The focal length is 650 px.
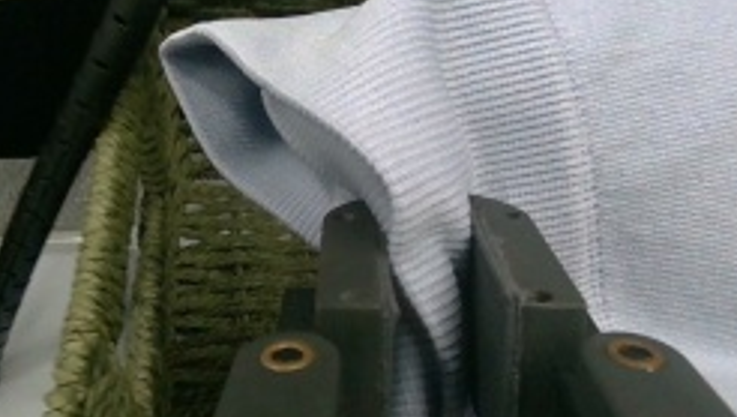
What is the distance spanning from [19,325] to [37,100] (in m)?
0.858

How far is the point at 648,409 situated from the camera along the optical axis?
63mm

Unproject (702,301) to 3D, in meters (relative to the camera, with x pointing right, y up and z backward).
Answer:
(0.072, -0.020, -0.140)

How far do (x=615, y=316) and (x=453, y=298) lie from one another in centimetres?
5.9

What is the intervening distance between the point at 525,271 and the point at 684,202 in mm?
68

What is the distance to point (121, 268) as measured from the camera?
5.84 inches

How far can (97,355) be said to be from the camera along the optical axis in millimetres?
129

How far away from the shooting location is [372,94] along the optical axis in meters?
0.101

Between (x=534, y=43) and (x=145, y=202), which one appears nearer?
(x=534, y=43)

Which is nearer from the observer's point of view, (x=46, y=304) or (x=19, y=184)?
(x=46, y=304)

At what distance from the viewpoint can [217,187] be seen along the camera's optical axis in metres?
0.317

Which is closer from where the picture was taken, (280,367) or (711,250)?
(280,367)

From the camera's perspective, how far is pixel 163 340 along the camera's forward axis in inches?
8.64

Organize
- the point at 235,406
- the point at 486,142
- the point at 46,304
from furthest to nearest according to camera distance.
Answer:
the point at 46,304, the point at 486,142, the point at 235,406

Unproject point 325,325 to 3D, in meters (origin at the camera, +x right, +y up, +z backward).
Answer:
(-0.005, -0.014, -0.077)

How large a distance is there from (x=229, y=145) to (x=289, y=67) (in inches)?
1.38

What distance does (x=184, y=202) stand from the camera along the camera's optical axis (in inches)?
11.75

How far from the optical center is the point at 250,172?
5.42 inches

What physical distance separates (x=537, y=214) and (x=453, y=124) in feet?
0.084

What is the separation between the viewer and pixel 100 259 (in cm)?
14.0

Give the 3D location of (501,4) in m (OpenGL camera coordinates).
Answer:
(0.025, 0.038, -0.121)

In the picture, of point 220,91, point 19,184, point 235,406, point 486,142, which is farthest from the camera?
point 19,184

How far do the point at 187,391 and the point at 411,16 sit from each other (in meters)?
0.177
